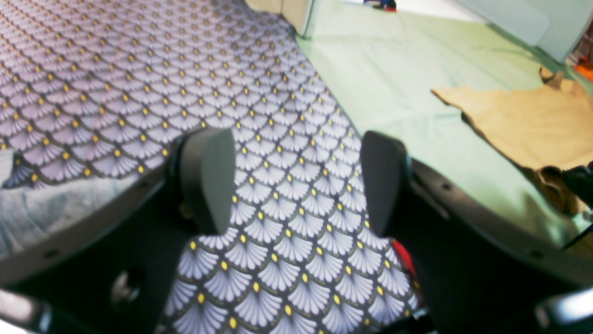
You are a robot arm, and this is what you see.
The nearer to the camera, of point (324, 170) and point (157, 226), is point (157, 226).
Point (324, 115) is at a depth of 32.7 cm.
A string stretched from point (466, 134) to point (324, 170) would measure 27.3 cm.
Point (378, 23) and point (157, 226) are 71.3 cm apart.
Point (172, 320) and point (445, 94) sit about 50.4 cm from each other.
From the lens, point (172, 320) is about 16.8 cm away.
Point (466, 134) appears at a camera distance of 39.9 cm.
